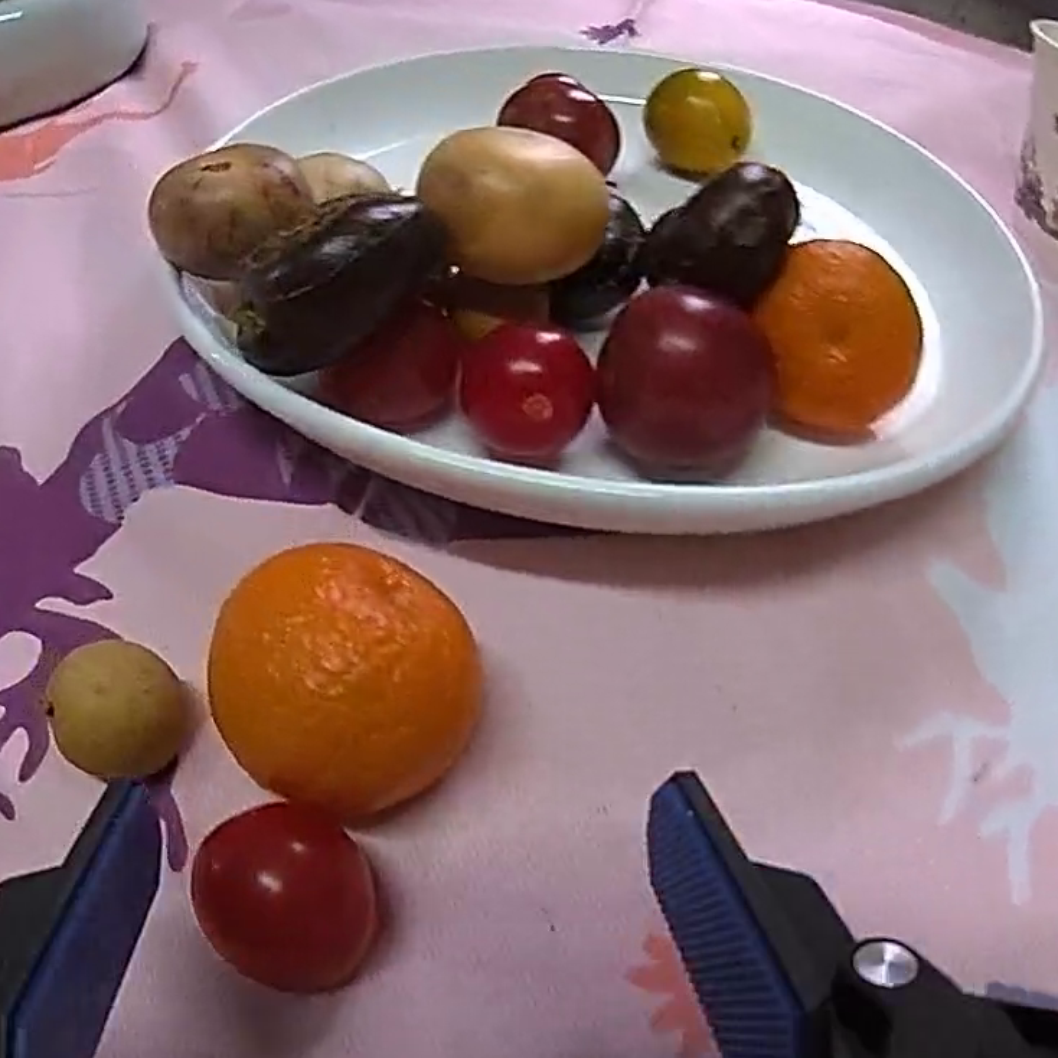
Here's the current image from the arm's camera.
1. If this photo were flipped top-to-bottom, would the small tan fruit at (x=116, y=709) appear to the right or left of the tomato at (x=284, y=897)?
left
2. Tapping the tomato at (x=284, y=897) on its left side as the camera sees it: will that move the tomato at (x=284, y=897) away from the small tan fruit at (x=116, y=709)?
yes
